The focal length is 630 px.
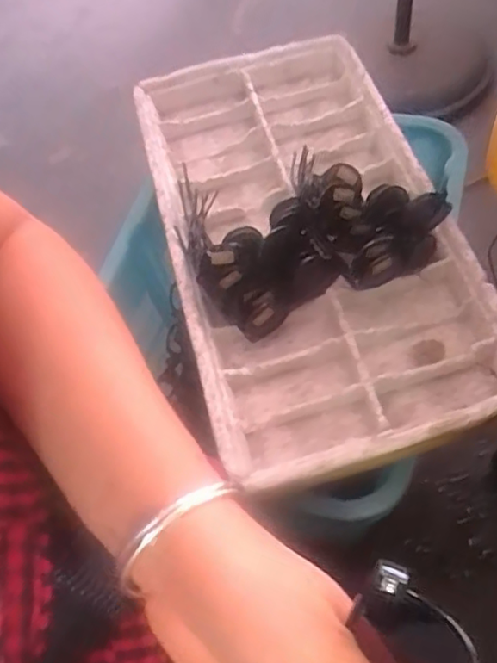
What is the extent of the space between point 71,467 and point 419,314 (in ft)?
1.924

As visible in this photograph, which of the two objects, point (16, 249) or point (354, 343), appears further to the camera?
point (354, 343)

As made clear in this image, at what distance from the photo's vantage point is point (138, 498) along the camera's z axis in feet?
0.829

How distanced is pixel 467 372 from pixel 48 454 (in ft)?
1.768

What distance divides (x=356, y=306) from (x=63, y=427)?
601 mm

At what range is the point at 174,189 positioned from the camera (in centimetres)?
91.6

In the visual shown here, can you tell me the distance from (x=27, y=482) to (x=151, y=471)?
101mm

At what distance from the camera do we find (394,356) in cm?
75.6

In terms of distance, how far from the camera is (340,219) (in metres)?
0.784

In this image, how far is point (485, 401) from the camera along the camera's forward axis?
2.171 ft

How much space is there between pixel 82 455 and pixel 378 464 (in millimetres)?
458

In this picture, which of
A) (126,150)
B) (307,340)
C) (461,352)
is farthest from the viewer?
(126,150)

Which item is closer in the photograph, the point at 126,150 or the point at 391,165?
the point at 391,165

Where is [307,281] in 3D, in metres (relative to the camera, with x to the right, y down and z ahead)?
(0.075, -0.063, 0.789)

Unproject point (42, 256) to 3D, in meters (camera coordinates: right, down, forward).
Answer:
(-0.106, -0.039, 0.337)

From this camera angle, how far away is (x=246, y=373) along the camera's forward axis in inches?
30.43

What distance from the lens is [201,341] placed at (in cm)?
78.0

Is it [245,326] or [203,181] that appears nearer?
[245,326]

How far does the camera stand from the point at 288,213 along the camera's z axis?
80.2 cm

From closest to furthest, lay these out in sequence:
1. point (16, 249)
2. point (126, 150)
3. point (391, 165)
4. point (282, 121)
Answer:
point (16, 249) → point (391, 165) → point (282, 121) → point (126, 150)

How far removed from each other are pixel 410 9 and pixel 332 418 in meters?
1.386

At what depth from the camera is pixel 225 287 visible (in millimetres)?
763

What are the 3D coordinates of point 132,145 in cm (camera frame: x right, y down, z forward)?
(-35.5, -57.4, 197.6)
